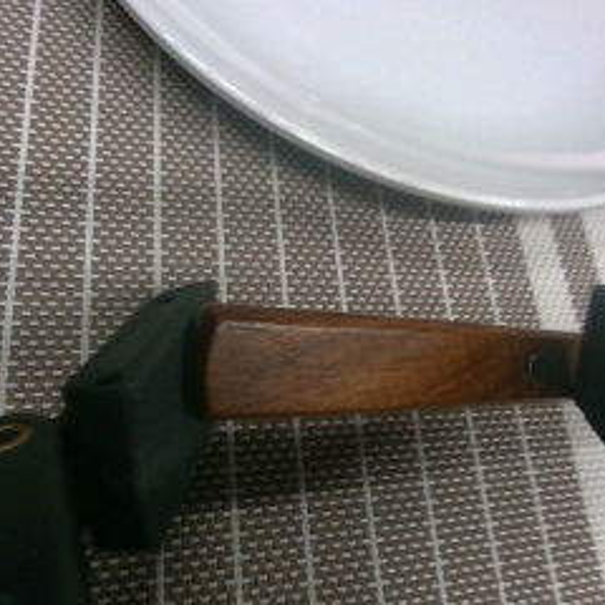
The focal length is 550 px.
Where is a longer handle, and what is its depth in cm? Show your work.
Pixel: (293, 361)
Opposite edges: (389, 318), (389, 409)
Span in pixels = 409 - 318 = 91 px
True span ≈ 1.4 cm
Depth = focal length * true span / span in pixels = 550 * 1.4 / 91 = 8.5 cm
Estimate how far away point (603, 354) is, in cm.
9.1
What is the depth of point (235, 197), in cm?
12.0
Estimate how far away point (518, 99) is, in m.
0.159
